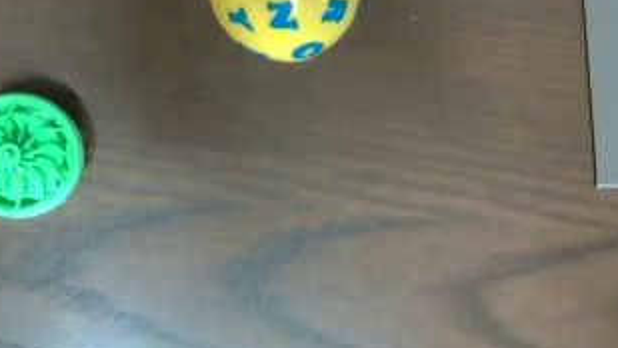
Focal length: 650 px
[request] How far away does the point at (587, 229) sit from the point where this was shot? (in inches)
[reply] 13.4 inches
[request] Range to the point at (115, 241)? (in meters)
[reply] 0.295 meters
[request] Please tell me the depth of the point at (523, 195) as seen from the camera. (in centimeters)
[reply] 33.3 centimeters
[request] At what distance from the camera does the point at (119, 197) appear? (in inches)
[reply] 11.6 inches
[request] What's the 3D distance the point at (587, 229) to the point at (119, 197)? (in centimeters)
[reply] 23.6 centimeters
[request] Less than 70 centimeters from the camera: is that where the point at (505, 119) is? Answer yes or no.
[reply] yes
